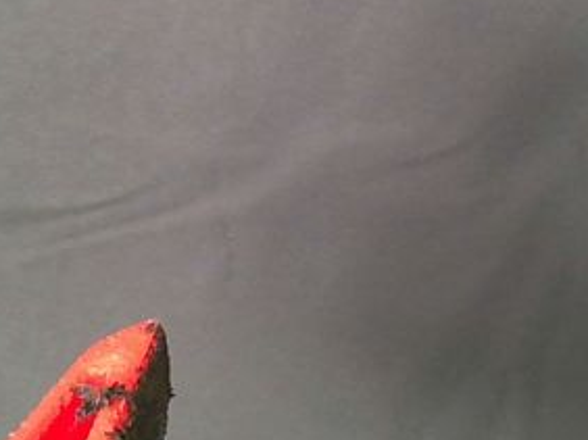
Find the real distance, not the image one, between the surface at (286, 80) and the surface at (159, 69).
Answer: 1.2 inches
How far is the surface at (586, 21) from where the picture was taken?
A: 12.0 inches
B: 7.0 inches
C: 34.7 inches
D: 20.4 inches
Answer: B
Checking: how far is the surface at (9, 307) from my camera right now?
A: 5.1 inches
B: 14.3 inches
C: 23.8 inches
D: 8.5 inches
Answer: D
